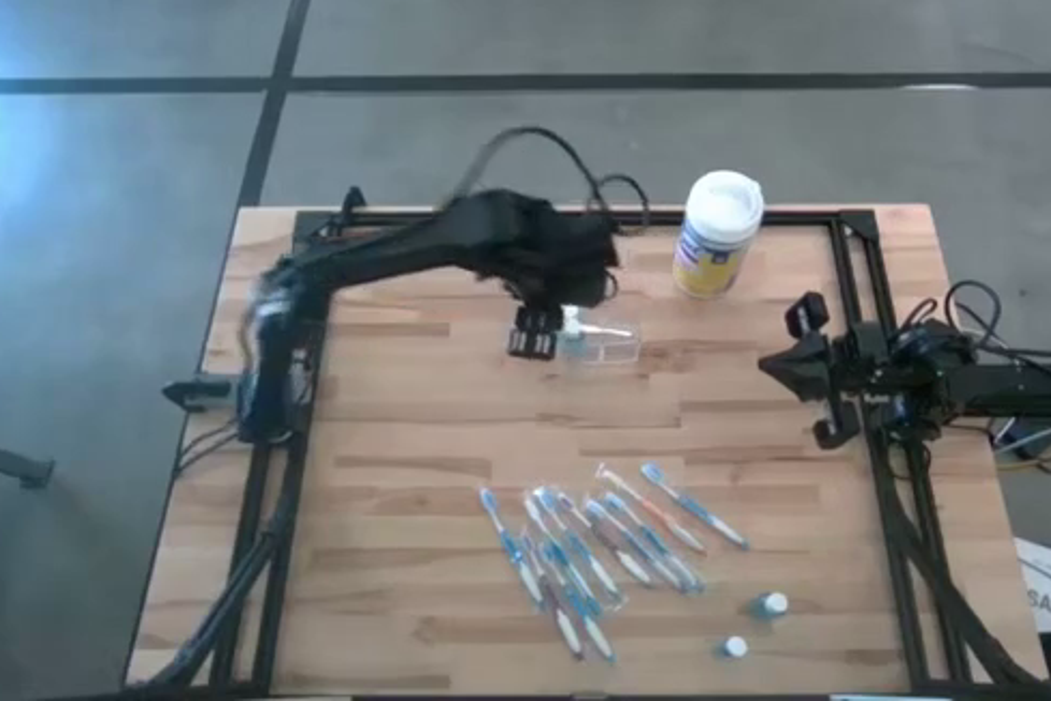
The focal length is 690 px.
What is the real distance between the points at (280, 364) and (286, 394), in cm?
12.9
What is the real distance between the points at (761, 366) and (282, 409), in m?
0.618
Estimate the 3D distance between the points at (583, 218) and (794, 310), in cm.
34.6
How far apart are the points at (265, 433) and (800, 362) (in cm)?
71.1
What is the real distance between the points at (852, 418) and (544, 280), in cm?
37.7
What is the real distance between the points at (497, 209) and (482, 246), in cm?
3.9
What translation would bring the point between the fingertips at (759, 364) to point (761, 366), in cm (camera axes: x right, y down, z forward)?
0.2, 0.2, -0.4
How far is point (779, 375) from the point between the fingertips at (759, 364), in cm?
2.8
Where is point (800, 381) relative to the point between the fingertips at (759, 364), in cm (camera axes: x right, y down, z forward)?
5.4, 2.2, 1.6
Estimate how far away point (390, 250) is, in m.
0.660
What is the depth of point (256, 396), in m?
0.874
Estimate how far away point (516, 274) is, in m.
0.713
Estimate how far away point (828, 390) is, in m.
0.805
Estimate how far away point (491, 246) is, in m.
0.650
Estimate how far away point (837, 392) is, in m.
0.800
